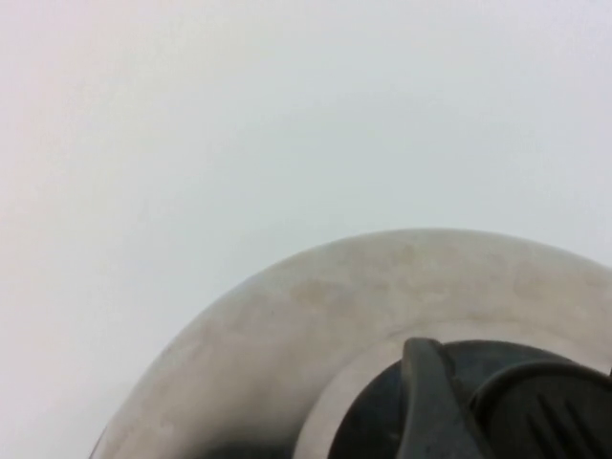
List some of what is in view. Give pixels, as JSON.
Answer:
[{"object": "black plastic knob", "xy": [478, 402]}, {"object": "lid", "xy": [315, 324]}]

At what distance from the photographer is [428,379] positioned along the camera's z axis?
0.300ft

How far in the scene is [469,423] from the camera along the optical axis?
0.267 ft
